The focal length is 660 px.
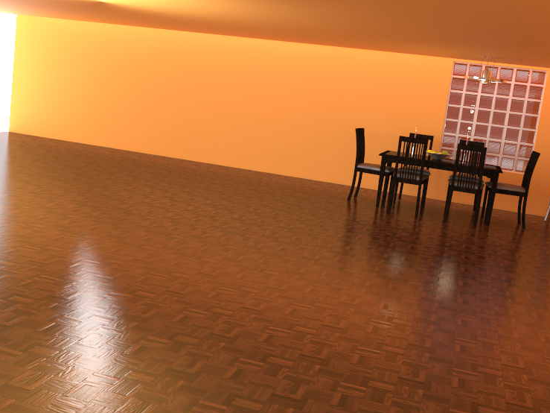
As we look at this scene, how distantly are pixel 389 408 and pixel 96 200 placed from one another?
375 centimetres

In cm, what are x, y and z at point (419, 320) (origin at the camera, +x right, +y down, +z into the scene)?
(76, 60, 351)

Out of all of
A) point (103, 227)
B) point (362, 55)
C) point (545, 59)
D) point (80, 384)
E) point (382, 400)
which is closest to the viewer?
point (80, 384)

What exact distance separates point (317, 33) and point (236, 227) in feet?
8.14

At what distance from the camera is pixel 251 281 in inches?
151

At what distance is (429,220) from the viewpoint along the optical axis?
6.68m

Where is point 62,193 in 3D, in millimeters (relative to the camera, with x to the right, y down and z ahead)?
(-1845, -114, 5712)

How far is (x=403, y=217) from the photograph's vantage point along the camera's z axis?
6667 mm

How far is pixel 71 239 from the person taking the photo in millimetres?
4248

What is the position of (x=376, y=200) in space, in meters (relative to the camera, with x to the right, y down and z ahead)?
(1.09, -0.07, 7.09)

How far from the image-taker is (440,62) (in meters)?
8.05

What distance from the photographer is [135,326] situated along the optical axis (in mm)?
2941

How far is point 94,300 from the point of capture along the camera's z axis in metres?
3.19

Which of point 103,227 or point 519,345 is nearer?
point 519,345

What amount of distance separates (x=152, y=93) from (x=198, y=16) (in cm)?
303

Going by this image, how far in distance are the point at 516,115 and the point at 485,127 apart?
38cm

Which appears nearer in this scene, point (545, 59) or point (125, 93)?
point (545, 59)

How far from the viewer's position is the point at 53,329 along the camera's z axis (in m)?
2.80

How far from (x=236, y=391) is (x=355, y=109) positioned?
20.9ft

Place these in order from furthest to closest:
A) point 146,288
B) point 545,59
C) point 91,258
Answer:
point 545,59, point 91,258, point 146,288

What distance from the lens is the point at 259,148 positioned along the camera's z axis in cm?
885

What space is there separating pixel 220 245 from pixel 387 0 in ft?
6.40

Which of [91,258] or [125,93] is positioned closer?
[91,258]
